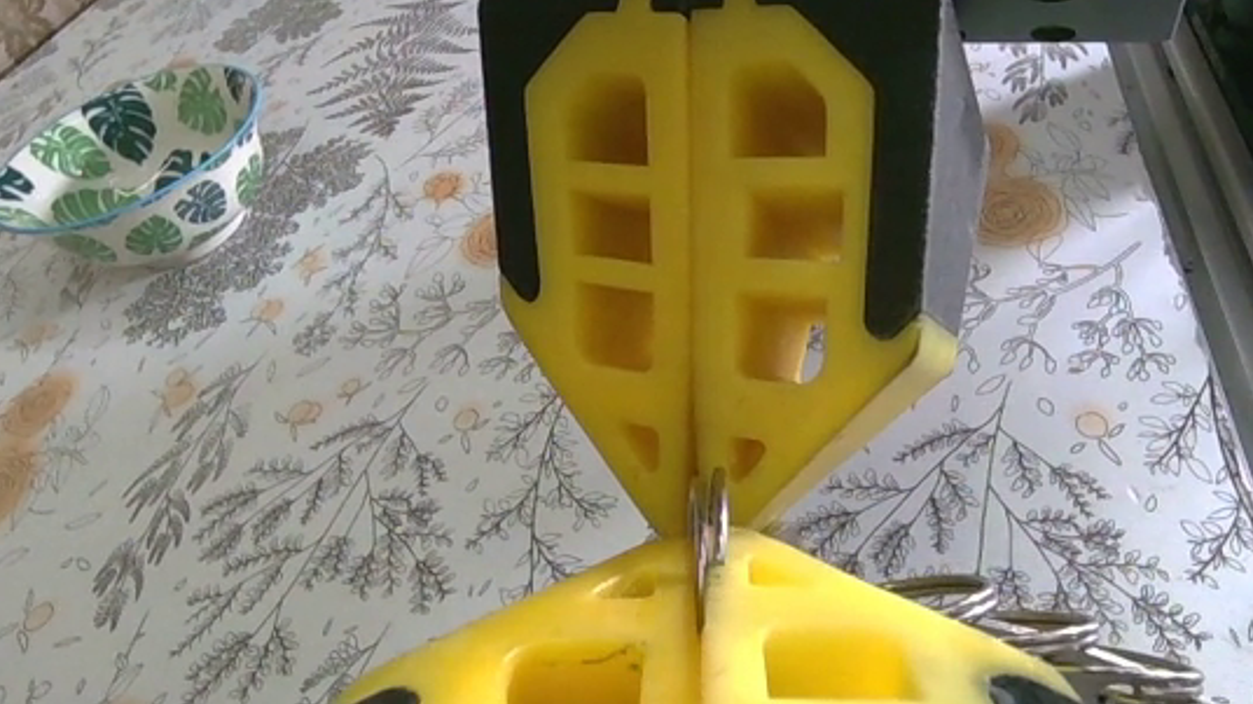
(1) Can the hand, opened 6 centimetres, get around the patterned green bowl? Reply YES or NO.
Solution: NO
